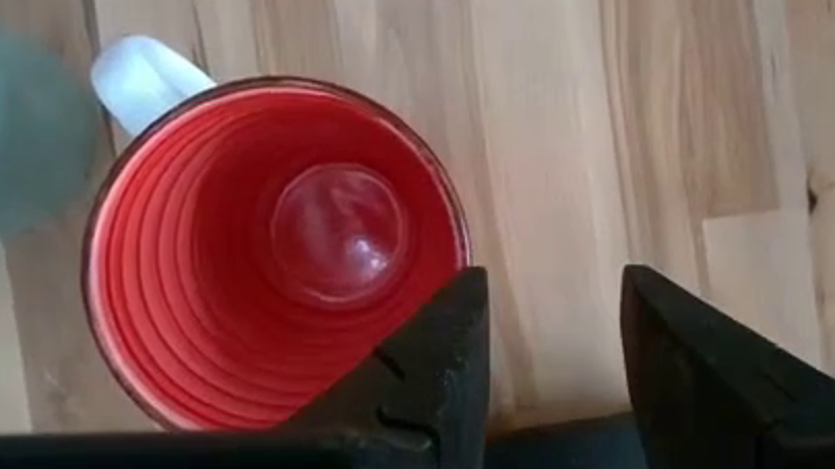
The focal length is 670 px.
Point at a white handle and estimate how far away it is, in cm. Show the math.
Position in the image: (143, 77)
Opposite edges: (104, 102), (179, 55)
Size in pixels = √((179 - 104)² + (102 - 55)²) = 89 px
Physical size ≈ 2.3 cm
Depth = focal length · physical size / size in pixels = 670 · 2.3 / 89 = 17.3 cm
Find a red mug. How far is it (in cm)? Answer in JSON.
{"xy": [275, 232], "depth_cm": 23.2}
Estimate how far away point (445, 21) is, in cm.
25.6
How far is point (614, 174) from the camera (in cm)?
26.4
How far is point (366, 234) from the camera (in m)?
0.24
